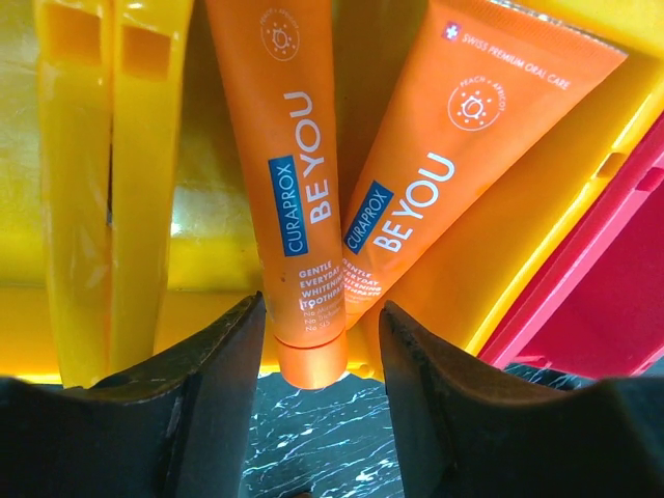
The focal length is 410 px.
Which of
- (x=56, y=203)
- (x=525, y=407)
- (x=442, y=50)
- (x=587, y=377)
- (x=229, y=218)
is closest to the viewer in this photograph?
(x=525, y=407)

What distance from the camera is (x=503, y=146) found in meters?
0.111

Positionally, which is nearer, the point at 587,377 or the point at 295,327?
the point at 295,327

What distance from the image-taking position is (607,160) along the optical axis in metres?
0.103

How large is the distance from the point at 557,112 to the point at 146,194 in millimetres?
99

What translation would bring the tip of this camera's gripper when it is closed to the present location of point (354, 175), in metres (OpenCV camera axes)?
(0.014, -0.050, 0.019)

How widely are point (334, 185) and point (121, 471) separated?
10.2cm

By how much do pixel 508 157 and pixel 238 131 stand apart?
0.256 feet

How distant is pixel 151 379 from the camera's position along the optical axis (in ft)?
0.238

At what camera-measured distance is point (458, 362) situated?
8.4 centimetres

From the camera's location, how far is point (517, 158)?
0.114 m

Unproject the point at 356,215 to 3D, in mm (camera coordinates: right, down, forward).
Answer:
(11, -12, 140)

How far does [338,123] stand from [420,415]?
0.113 metres

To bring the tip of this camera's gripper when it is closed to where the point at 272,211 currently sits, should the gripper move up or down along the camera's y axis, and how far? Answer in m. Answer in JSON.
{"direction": "up", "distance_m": 0.032}

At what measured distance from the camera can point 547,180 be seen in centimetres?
11.3

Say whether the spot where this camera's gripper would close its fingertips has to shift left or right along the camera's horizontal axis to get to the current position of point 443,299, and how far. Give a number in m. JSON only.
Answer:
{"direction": "right", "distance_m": 0.044}

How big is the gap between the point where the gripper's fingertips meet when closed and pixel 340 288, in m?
0.009

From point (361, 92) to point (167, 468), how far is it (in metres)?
0.134

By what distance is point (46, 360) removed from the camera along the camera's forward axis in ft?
0.484

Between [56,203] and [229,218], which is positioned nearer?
[56,203]

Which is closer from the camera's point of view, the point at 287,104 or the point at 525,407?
the point at 525,407

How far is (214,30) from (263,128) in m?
0.028

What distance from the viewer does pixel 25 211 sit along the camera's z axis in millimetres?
147

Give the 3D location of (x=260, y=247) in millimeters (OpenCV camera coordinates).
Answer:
(-22, -1, 139)

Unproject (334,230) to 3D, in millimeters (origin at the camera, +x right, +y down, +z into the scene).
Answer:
(3, -7, 139)

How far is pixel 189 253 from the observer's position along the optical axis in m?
0.176

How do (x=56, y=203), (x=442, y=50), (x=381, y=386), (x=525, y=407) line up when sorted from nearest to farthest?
(x=525, y=407), (x=56, y=203), (x=442, y=50), (x=381, y=386)
